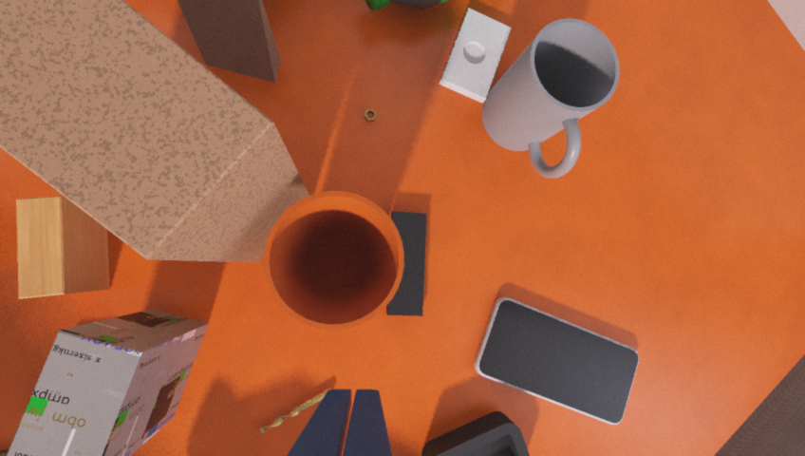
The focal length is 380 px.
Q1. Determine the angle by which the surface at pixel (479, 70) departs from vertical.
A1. 90°

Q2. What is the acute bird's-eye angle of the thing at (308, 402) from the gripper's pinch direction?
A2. 28°

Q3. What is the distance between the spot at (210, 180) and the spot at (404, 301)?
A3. 20.7 cm

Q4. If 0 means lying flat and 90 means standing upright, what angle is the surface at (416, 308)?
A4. 0°

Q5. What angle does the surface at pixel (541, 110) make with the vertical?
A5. 0°

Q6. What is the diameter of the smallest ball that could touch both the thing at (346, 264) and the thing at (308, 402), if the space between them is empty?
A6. 7.4 cm

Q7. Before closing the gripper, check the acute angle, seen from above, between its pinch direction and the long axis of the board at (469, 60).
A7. 70°

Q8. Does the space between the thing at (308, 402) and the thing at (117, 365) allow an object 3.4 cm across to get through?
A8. Yes

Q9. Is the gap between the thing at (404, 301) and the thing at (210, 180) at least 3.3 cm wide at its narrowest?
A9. Yes

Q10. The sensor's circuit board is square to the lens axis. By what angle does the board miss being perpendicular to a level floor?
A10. 80°

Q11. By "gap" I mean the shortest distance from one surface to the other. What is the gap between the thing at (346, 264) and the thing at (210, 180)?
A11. 1.1 cm

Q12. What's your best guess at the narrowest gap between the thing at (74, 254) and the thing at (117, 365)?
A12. 3.5 cm

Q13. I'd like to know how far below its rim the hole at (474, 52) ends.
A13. 0.5 cm

